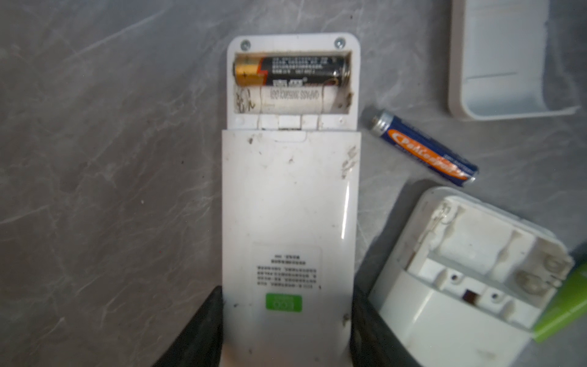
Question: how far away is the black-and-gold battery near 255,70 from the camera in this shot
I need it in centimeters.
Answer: 8 cm.

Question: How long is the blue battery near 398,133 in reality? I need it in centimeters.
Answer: 4 cm.

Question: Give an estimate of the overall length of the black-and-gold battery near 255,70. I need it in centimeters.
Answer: 5 cm.

